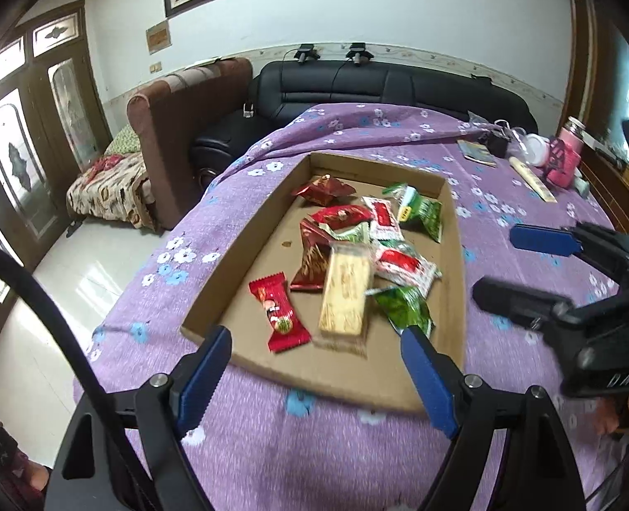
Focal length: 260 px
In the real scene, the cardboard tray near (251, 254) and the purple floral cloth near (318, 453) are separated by nineteen centimetres, point to point.
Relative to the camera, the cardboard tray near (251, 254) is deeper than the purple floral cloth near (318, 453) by twelve centimetres.
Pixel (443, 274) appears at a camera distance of twenty-four centimetres.
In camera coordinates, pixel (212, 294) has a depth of twenty centimetres.
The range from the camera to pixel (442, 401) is six centimetres.
